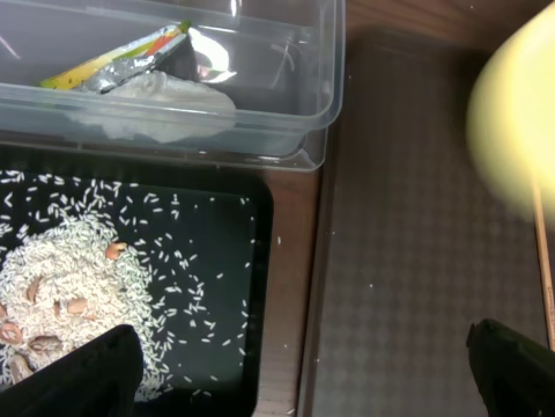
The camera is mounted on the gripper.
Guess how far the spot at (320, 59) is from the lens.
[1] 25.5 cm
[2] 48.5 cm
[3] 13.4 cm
1
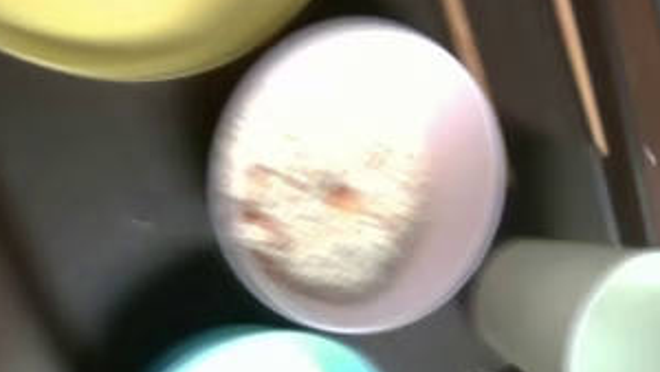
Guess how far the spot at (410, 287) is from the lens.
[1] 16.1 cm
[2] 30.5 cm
2
